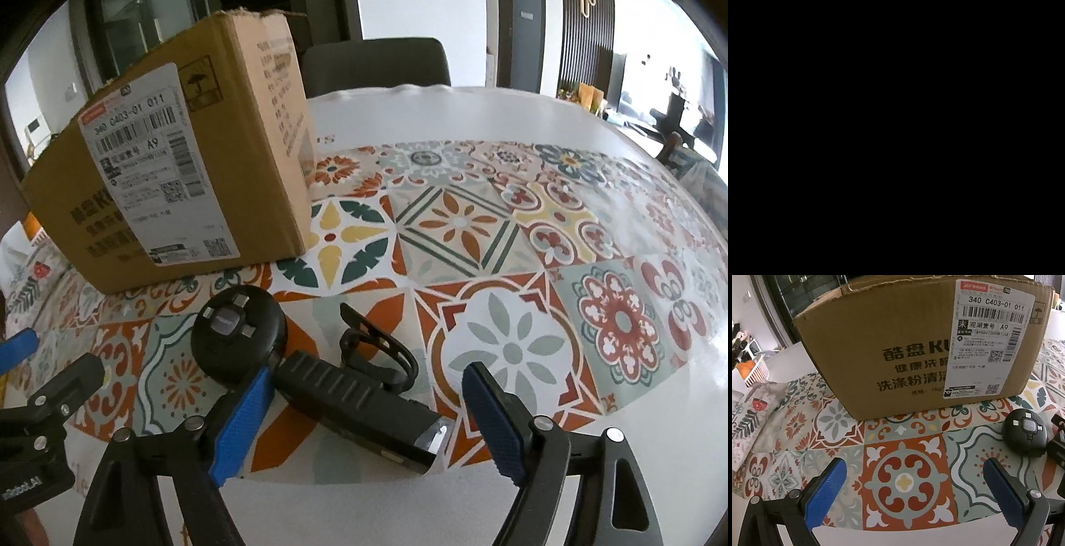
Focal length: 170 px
> Depth of the spot at pixel [870, 279] from the viewer?
(A) 19 centimetres (B) 37 centimetres (C) 9 centimetres (D) 76 centimetres
(A) 19 centimetres
> Measure how much further back the spot at pixel [881, 426] is relative to the spot at pixel [1012, 328].
(A) 5 centimetres (B) 3 centimetres (C) 10 centimetres
(C) 10 centimetres
> Who is nearer to the camera, the spot at pixel [1014, 326] or the spot at pixel [955, 373]?
(A) the spot at pixel [955, 373] (B) the spot at pixel [1014, 326]
(B) the spot at pixel [1014, 326]
> What's the depth to the spot at pixel [1045, 415]?
(A) 10 centimetres (B) 16 centimetres (C) 24 centimetres (D) 38 centimetres
(B) 16 centimetres
> I'm checking: the brown cardboard box seen at [916, 342] further than 5.6 centimetres from the camera?
(A) Yes (B) No
(A) Yes
> How much distance separates the camera from the spot at pixel [1026, 319]?
(A) 6 centimetres (B) 10 centimetres
(B) 10 centimetres
> Please determine how far apart the spot at pixel [1014, 326] and the brown cardboard box seen at [916, 342] are.
(A) 9 centimetres (B) 6 centimetres
(A) 9 centimetres
> How far are the spot at pixel [870, 279] and the spot at pixel [881, 426] from each other?
(A) 47 centimetres (B) 10 centimetres (C) 5 centimetres (D) 21 centimetres
(D) 21 centimetres
